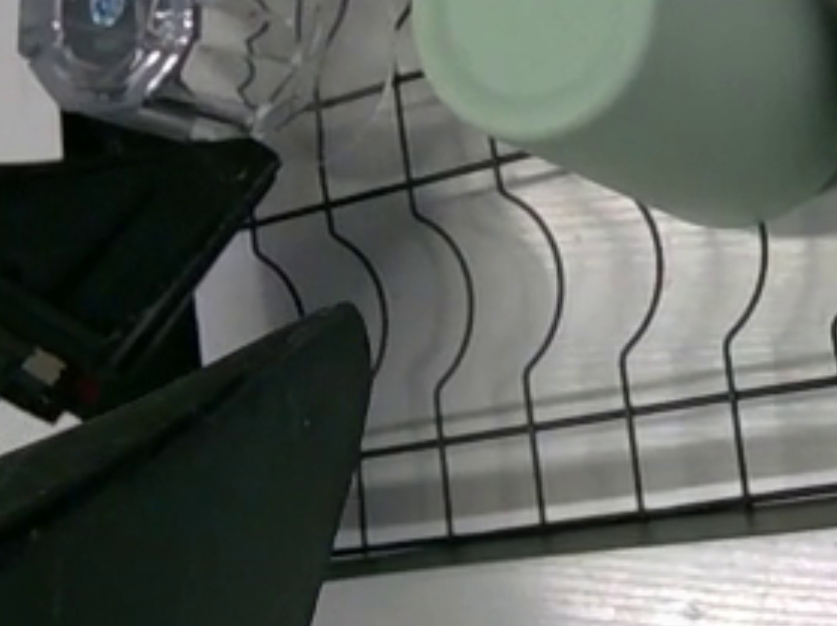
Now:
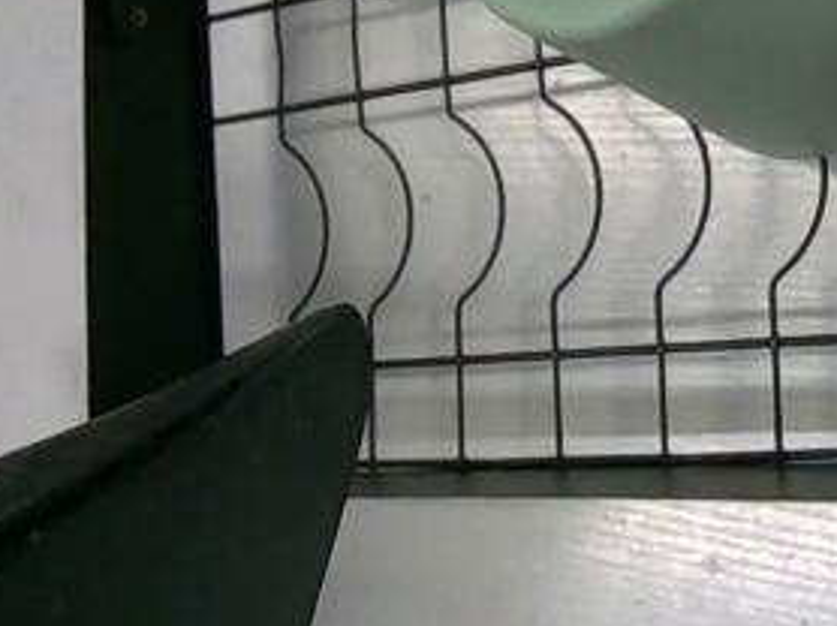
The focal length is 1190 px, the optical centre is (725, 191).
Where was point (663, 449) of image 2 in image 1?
[640, 506]
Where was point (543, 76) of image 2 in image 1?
[499, 172]
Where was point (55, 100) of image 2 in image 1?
hidden
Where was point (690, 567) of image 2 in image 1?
[673, 616]
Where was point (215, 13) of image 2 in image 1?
hidden
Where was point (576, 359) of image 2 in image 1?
[551, 430]
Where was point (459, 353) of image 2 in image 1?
[440, 436]
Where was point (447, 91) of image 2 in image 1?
[410, 194]
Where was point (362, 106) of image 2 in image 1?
[331, 215]
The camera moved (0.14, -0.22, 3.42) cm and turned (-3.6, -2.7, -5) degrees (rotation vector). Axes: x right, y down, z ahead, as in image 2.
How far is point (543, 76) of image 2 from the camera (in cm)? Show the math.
Match in image 1: (499, 172)
Lens distortion: small
Corrected for the turn = (499, 172) rotated by (3.6, 2.7, 5) degrees = (562, 80)
Shift in x = 562 - 543 = 19 px
Pixels from centre = 562 - 725 = -163 px
Depth = (focal length × move right - pixels from centre × move ahead) / shift = (1190 × 0.14 - (-163) × 3.42) / 19 = (166.6 - (-557.46)) / 19 = 724.06 / 19 = 38.1 cm
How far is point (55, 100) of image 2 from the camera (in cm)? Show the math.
Match in image 1: hidden, so can't triangulate
Depth ≈ 48.7 cm
